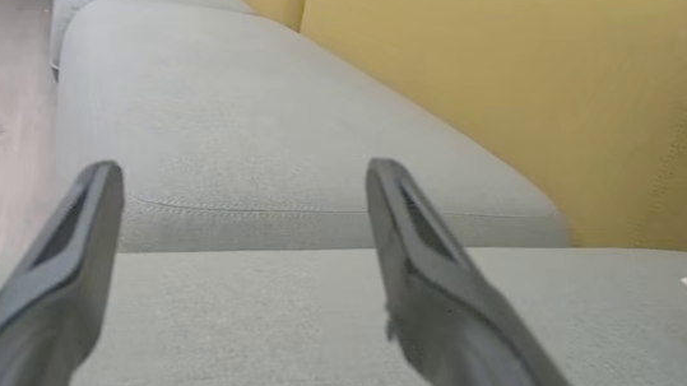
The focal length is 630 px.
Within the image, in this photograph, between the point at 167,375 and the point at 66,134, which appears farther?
the point at 66,134

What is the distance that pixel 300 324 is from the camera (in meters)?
0.357

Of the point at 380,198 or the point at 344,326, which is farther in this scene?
the point at 344,326

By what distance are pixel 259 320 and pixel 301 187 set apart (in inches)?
11.40

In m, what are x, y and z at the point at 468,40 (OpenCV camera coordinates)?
(0.199, -0.249, 1.031)

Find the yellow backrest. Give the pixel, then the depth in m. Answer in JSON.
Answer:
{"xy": [571, 52], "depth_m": 0.847}

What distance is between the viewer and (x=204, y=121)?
696mm

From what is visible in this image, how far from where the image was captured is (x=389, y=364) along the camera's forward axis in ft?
1.109

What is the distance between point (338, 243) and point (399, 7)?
0.737 meters

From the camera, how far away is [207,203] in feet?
1.884

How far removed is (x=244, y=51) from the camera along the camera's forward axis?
1044 mm

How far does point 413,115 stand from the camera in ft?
3.044

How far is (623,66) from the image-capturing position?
779 millimetres

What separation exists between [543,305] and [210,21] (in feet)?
3.411

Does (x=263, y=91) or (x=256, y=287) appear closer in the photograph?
(x=256, y=287)

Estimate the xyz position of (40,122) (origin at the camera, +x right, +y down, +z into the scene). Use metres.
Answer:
(-0.777, -0.177, 1.493)

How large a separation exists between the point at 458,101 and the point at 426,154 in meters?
0.309

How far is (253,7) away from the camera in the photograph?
193.9 centimetres
